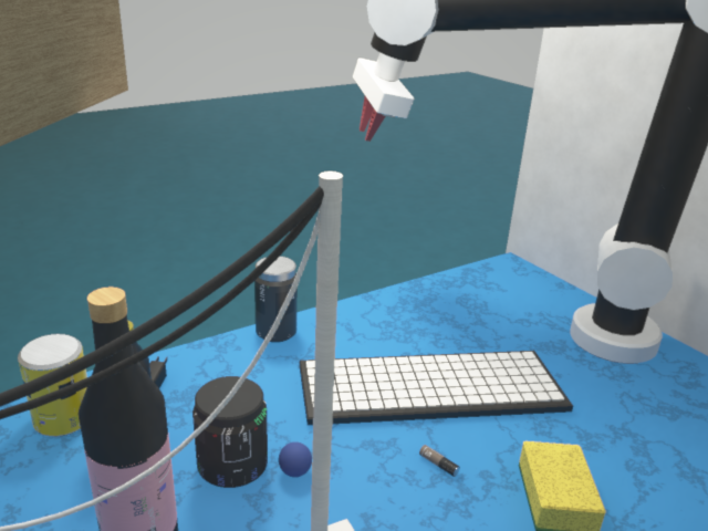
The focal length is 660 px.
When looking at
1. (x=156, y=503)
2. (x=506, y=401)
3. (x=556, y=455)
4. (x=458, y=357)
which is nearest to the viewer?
(x=156, y=503)

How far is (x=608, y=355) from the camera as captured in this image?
3.328ft

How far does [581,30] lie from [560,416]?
632 millimetres

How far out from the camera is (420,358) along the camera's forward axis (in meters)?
0.97

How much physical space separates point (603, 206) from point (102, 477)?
911 millimetres

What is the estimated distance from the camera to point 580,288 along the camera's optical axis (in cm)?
122.5

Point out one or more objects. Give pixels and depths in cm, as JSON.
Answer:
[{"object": "sponge", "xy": [560, 488], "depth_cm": 72.8}, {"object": "jar", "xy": [273, 299], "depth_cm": 97.5}, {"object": "battery", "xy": [439, 460], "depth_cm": 79.1}]

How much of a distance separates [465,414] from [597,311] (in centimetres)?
30.6

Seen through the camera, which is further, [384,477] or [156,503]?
[384,477]

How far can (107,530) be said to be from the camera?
1.989 feet

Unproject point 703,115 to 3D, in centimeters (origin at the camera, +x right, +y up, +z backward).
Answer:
(44.2, 19.0, -86.6)

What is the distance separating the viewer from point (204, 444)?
2.362 ft

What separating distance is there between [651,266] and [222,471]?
646mm

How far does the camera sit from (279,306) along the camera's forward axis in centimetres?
98.2

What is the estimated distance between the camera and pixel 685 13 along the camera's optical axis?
2.728ft

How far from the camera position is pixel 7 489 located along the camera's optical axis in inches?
28.46

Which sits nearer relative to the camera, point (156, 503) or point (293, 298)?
point (156, 503)

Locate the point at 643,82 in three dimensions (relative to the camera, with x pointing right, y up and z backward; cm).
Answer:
(44.2, 28.0, -103.8)
